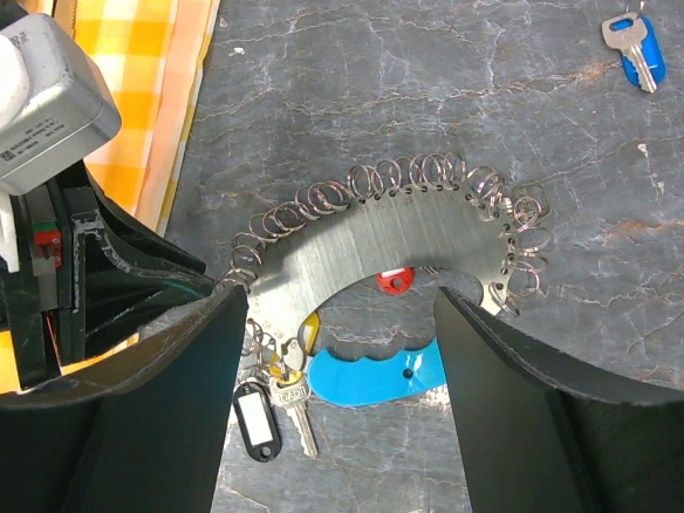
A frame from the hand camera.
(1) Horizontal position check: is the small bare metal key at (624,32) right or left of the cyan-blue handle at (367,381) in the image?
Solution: right
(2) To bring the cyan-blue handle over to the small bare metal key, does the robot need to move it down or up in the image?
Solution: up
